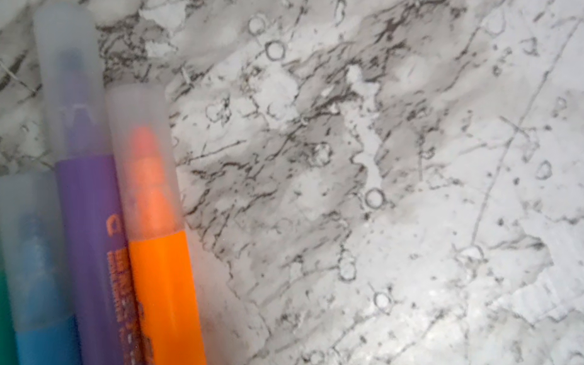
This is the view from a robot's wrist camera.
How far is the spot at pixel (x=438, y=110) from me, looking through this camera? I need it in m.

0.127

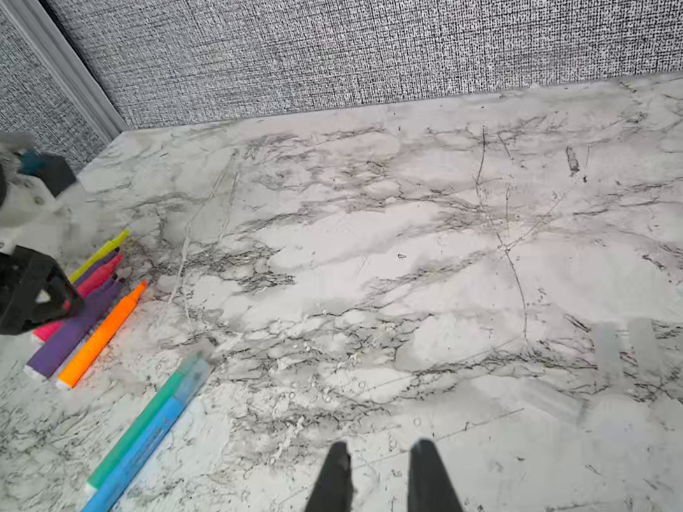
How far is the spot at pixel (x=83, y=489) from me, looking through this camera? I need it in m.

0.376

